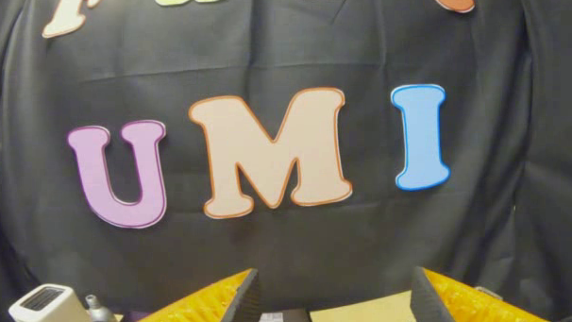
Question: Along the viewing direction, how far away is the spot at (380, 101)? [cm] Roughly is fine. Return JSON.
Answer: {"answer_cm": 74}

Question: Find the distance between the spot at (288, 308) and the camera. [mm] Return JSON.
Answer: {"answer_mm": 749}

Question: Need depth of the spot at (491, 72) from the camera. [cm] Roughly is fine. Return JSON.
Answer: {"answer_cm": 75}

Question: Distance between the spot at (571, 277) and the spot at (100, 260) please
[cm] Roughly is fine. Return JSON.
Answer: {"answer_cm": 135}

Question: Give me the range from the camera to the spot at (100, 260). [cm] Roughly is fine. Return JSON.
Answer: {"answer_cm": 72}

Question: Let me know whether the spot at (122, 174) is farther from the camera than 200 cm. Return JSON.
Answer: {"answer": false}

